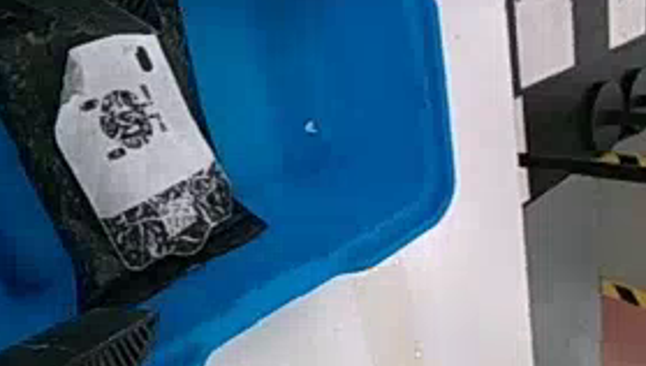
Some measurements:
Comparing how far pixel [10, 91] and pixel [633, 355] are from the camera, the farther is pixel [633, 355].
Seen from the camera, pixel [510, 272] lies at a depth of 18.3 in.
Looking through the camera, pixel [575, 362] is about 93.8 in away.
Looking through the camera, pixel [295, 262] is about 9.1 in away.
